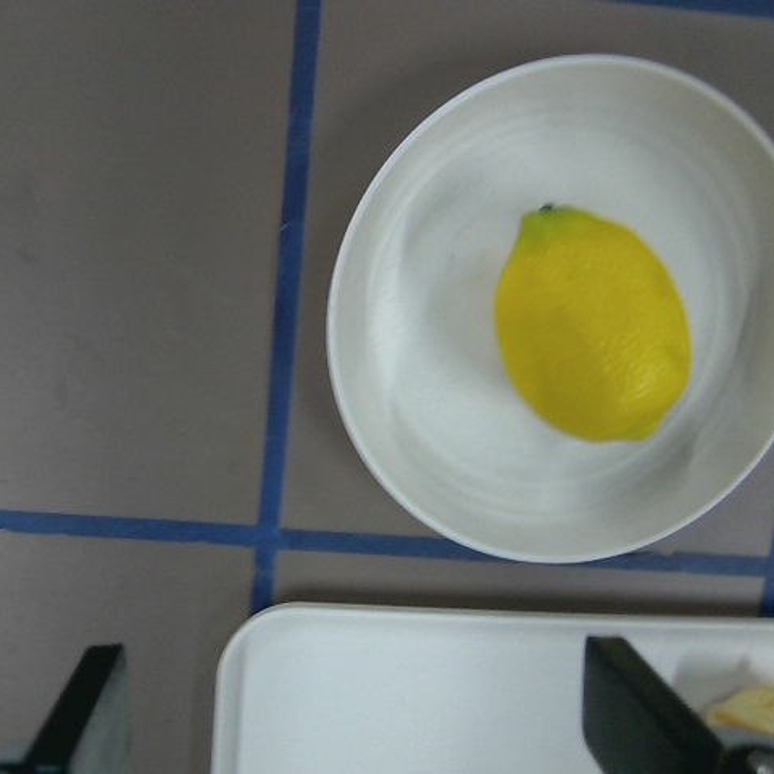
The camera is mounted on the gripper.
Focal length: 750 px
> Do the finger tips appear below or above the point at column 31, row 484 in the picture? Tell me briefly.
The finger tips appear below the point at column 31, row 484 in the picture.
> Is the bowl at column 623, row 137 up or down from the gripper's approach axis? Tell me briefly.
The gripper should go up.
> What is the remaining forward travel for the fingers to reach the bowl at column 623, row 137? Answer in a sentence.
The axial distance from the jaws to the bowl at column 623, row 137 is 15.6 centimeters.
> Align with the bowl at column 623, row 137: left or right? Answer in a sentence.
The bowl at column 623, row 137 is positioned to the gripper's right.
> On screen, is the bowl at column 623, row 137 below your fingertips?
No.
